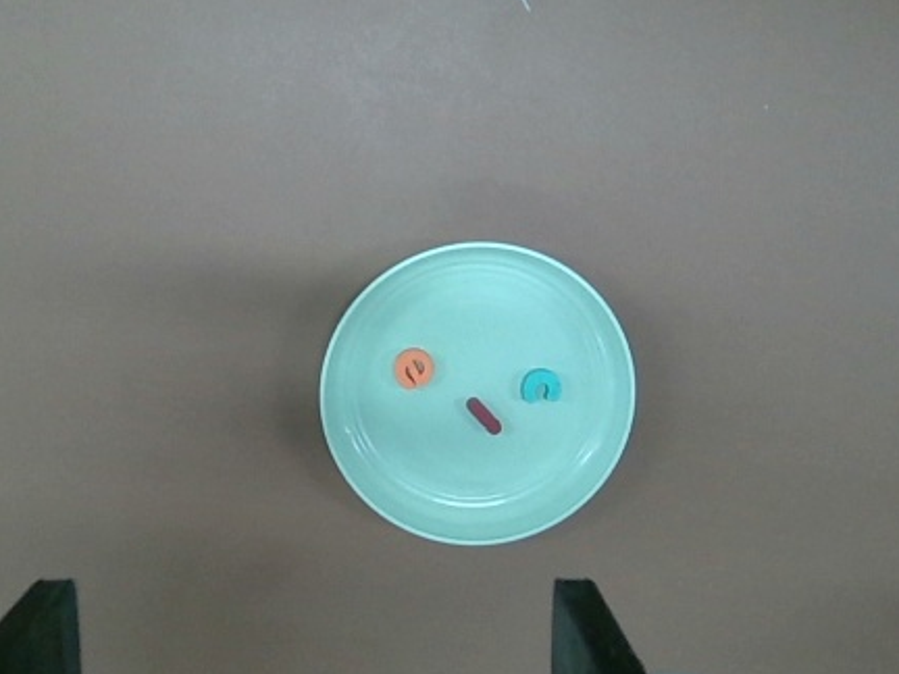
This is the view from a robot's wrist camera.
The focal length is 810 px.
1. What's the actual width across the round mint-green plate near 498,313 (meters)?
It measures about 0.195 m.
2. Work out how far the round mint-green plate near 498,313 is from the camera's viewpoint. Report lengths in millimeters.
The depth is 513 mm.
